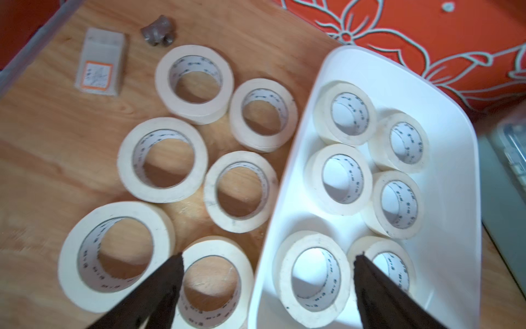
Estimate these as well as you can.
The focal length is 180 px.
Input: Should the operator aim the camera further left or right to frame the big shallow white plastic tub at column 442, row 249 in the middle?
(1) right (2) left
Output: 1
Input: Nudging the art tape roll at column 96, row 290 sideways with fingers on its right side in the camera's view: away from the gripper or toward the gripper?
(1) toward the gripper (2) away from the gripper
Output: 2
Input: If you ran np.flipud on the photo, which side would the art tape roll appear on, right or left?
(1) right (2) left
Output: 2
